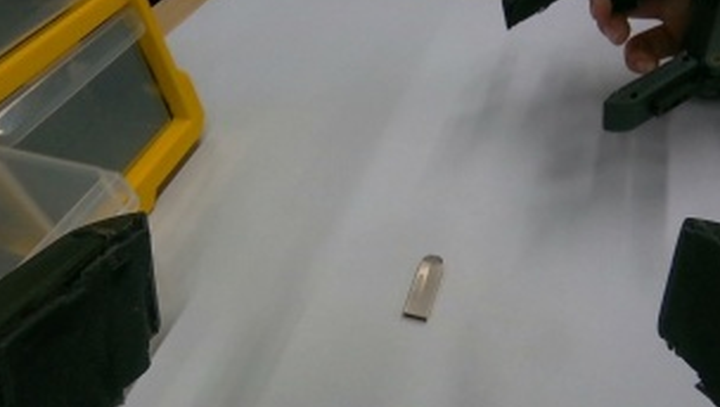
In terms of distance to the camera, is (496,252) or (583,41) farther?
(583,41)

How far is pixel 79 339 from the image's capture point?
6.8cm

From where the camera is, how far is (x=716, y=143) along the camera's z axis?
0.306 meters

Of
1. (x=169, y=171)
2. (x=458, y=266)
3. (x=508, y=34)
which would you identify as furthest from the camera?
(x=508, y=34)

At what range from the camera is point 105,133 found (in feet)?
0.976

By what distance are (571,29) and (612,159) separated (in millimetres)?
153

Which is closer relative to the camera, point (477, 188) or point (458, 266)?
point (458, 266)

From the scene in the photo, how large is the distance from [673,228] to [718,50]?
0.094 metres

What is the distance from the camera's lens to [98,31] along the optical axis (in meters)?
0.276

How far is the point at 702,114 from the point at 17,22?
1.274ft

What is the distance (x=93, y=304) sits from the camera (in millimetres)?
71

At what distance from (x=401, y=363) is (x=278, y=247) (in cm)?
10.1

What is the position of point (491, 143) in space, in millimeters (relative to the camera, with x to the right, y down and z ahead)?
(85, -39, 333)

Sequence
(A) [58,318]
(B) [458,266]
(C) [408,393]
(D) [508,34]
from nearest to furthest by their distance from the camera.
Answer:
(A) [58,318], (C) [408,393], (B) [458,266], (D) [508,34]

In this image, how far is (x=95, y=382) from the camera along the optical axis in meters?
0.071

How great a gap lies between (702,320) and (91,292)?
92 millimetres

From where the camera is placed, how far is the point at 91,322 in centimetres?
7.0

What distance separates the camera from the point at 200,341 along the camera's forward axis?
258 millimetres

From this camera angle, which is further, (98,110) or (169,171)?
(169,171)

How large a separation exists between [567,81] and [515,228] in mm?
143

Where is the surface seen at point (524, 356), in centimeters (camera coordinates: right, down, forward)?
(7.5, 7.0, 23.2)

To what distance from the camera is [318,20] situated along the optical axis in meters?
0.475

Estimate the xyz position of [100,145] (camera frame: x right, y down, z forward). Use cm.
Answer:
(-15.0, -3.3, 29.7)
